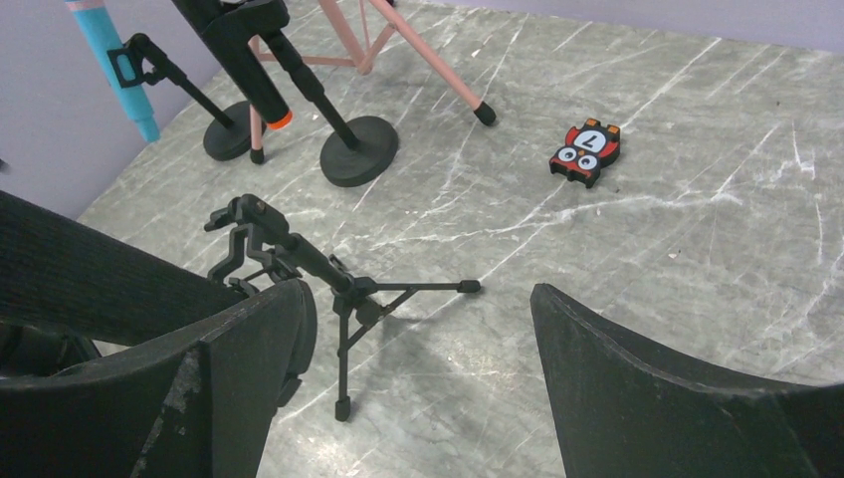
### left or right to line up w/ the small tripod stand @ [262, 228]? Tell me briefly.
Left!

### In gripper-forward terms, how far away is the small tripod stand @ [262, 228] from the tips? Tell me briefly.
Around 9.5 centimetres forward.

